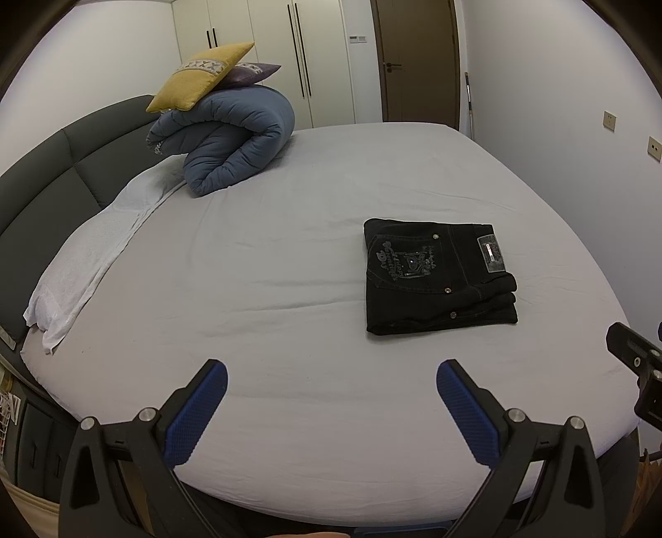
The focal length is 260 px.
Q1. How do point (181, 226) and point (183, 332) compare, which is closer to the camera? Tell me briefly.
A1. Should be point (183, 332).

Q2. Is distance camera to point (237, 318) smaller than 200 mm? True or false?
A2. false

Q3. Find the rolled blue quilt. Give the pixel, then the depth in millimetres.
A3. (231, 141), 794 mm

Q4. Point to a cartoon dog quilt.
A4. I can't spot any cartoon dog quilt.

